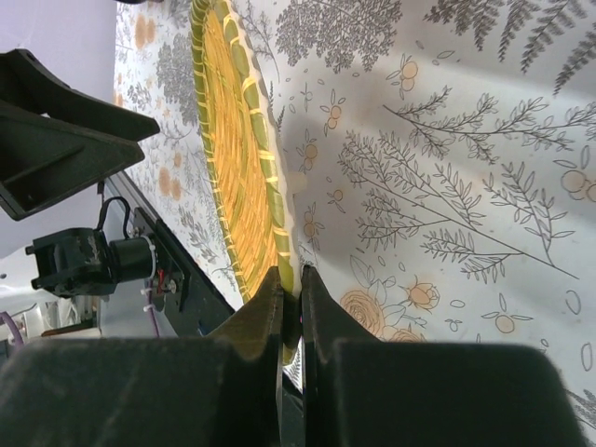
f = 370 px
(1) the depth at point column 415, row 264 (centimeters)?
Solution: 22.3 cm
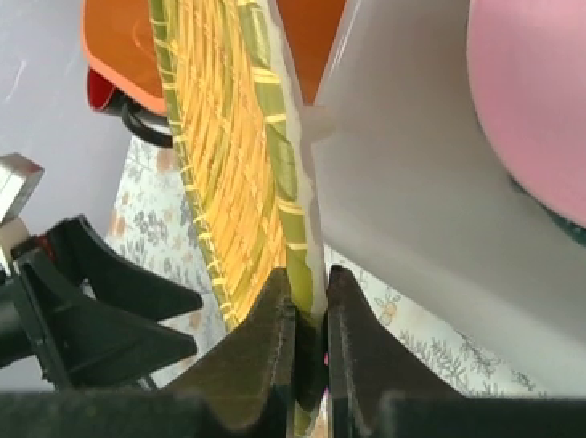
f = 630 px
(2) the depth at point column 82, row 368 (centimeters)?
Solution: 38.7 cm
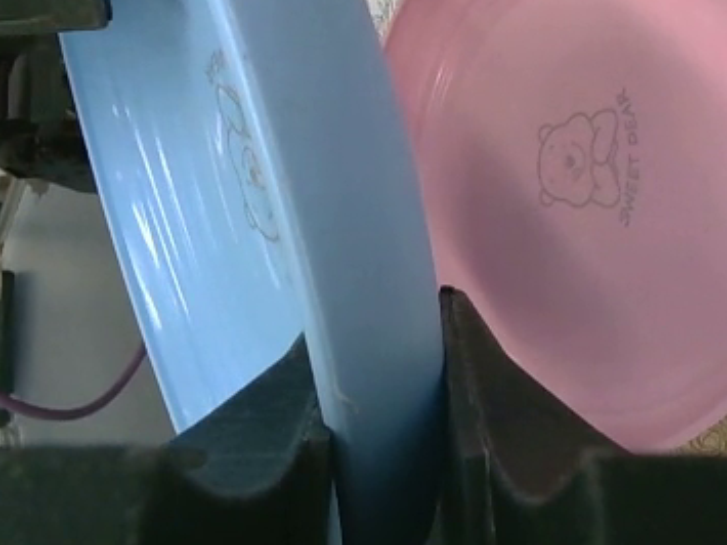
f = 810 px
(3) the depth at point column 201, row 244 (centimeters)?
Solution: 23.4 cm
